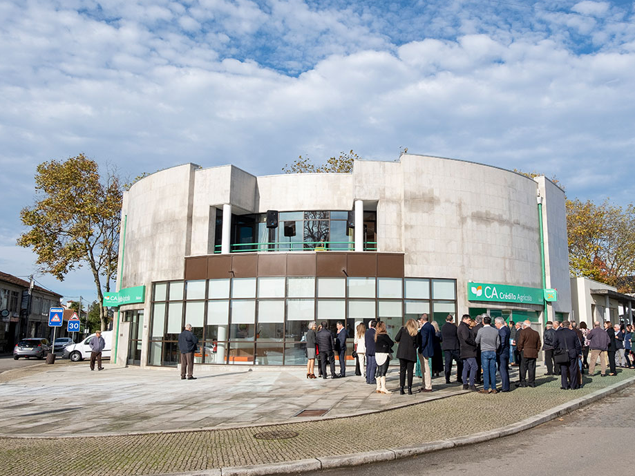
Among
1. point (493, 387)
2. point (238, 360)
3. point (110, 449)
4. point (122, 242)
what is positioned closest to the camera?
point (110, 449)

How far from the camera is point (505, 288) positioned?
24347 mm

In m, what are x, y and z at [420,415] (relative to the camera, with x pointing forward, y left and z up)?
(10.21, -1.93, -3.33)

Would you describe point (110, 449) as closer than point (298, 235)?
Yes

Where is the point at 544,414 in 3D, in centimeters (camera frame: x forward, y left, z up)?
(990, -416, -323)

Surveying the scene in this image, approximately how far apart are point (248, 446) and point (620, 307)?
3923cm

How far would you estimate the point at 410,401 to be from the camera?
1171cm

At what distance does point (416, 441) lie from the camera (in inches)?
312

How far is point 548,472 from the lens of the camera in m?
6.26

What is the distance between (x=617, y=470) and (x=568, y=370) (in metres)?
8.10

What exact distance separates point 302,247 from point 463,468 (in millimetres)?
18422

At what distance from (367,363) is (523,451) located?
26.2 feet

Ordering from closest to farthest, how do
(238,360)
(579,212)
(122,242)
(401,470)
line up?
(401,470) < (238,360) < (122,242) < (579,212)

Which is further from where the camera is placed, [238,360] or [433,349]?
[238,360]

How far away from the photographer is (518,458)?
7060 millimetres

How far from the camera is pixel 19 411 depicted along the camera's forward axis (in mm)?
11907

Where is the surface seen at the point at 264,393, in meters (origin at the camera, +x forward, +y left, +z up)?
(13.95, 1.35, -3.95)

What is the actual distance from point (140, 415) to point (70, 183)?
107ft

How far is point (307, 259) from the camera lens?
22831 millimetres

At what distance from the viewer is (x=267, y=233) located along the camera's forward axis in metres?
25.7

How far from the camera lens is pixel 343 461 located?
6.92 metres

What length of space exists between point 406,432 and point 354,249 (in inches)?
629
